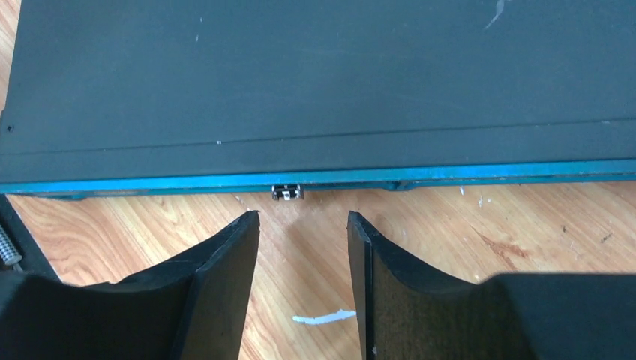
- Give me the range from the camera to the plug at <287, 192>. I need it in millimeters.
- 151 mm
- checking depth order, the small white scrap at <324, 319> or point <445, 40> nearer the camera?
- point <445, 40>
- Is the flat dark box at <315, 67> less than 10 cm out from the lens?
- no
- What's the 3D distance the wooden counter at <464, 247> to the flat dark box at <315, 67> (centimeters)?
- 12 cm
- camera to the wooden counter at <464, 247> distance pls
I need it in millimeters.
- 166 mm
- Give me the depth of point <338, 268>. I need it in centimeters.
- 17 cm
